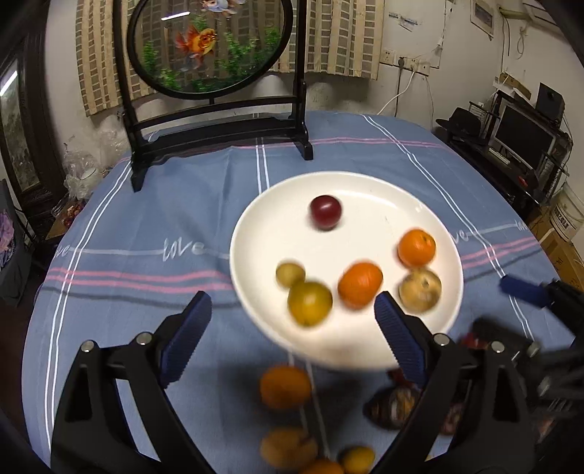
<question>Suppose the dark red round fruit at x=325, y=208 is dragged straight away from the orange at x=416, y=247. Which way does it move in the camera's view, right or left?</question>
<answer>Left</answer>
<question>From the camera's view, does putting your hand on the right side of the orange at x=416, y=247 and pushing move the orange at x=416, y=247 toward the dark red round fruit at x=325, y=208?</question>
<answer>Yes</answer>
